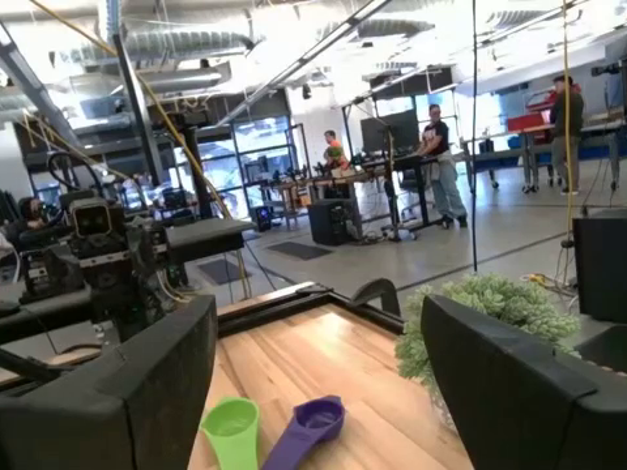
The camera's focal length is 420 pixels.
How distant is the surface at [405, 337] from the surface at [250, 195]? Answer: 537.2 centimeters
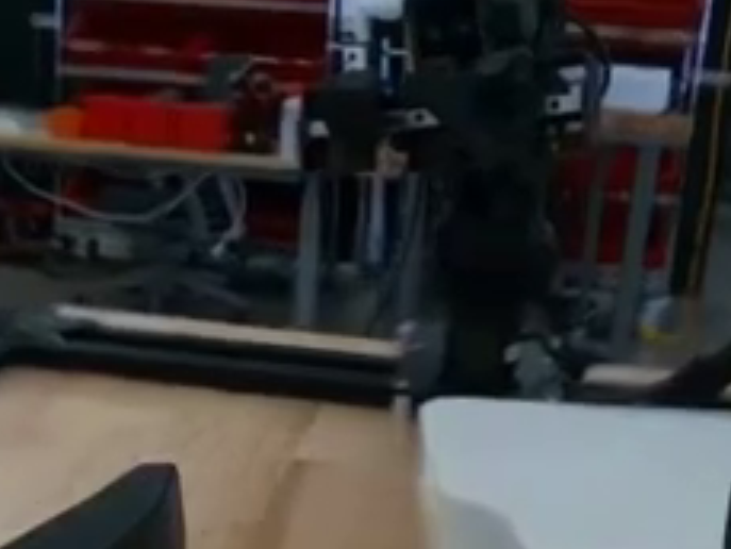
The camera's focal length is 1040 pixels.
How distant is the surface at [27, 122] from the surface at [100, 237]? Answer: 71.1 centimeters
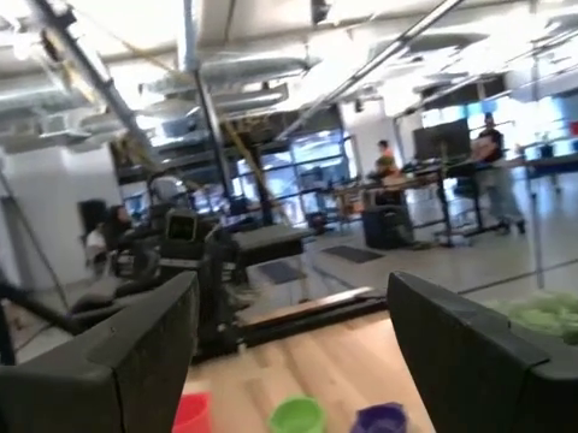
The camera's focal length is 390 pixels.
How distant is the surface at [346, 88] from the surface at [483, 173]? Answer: 205.1 centimeters
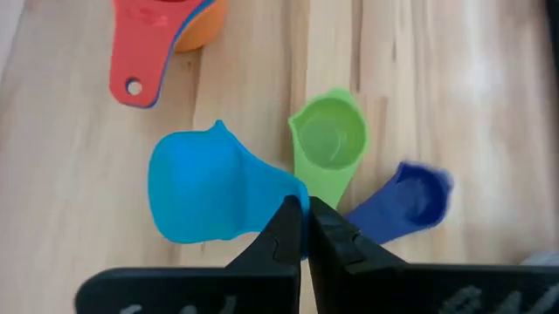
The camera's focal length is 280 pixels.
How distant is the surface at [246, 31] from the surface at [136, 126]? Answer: 12.8 centimeters
